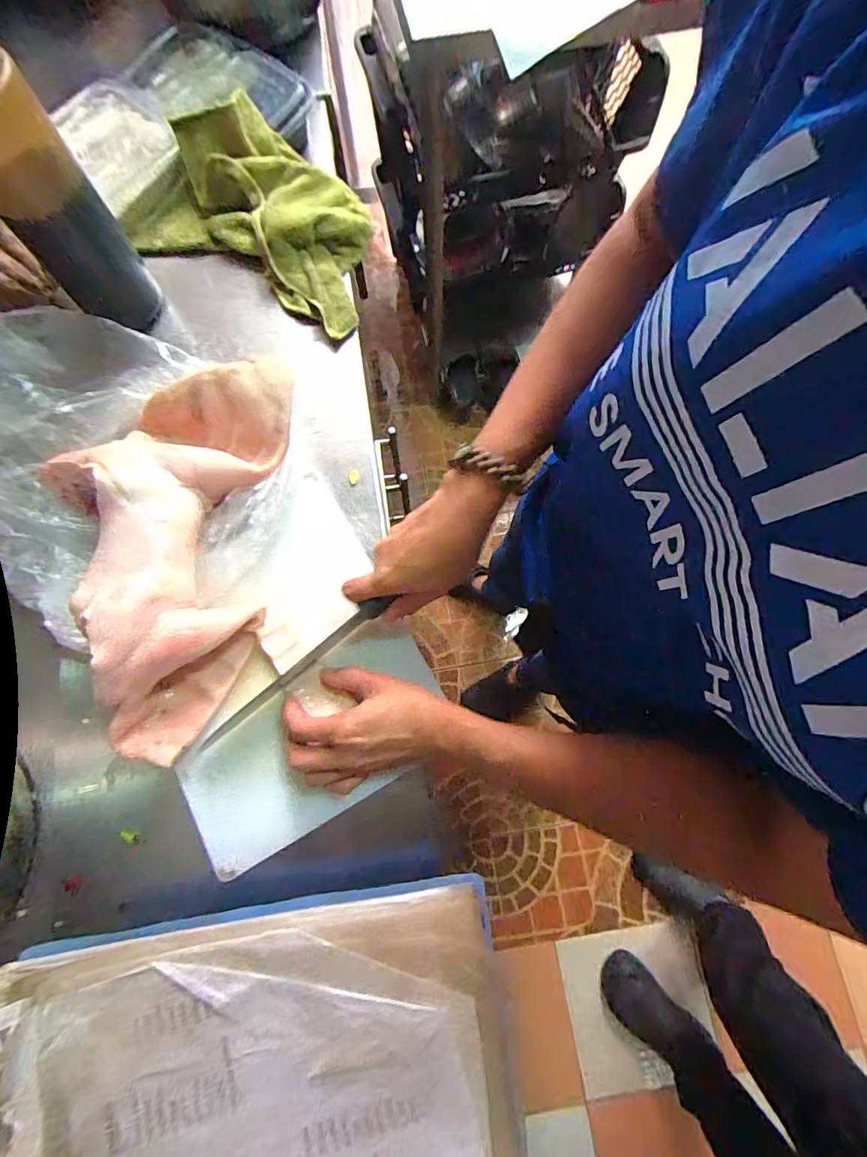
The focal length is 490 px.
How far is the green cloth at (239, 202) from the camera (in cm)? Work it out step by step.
Opposite edges: (137, 222), (358, 325)
Real span ~ 24.8 cm
Span in pixels = sqrt((358 - 137)**2 + (325 - 222)**2) = 244 px
Depth = focal length * real span / span in pixels = 490 * 24.8 / 244 = 49.8 cm
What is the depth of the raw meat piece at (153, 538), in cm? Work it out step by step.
Opposite edges: (217, 365), (160, 766)
Real span ~ 33.0 cm
Span in pixels = sqrt((217 - 160)**2 + (766 - 365)**2) = 405 px
Depth = focal length * real span / span in pixels = 490 * 33.0 / 405 = 39.9 cm
